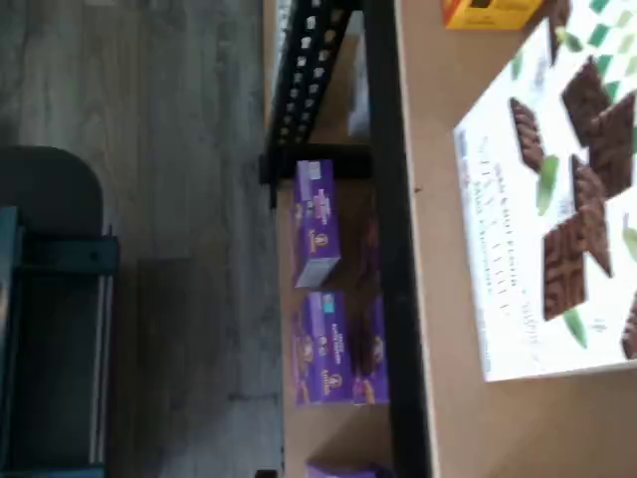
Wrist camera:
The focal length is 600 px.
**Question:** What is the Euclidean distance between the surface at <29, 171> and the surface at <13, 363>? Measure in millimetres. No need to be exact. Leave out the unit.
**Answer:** 218

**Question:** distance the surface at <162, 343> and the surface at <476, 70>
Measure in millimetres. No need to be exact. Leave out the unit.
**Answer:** 768

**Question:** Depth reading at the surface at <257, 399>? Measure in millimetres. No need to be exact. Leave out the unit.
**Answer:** 993

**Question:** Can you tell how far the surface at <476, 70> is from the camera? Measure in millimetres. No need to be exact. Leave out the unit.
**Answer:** 365

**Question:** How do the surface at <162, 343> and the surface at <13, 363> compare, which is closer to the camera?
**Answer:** surface at <13, 363>

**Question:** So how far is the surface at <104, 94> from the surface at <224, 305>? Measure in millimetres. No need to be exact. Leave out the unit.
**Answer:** 448

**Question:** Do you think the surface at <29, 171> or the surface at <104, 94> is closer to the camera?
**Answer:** surface at <29, 171>

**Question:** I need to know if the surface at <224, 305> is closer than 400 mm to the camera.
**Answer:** no

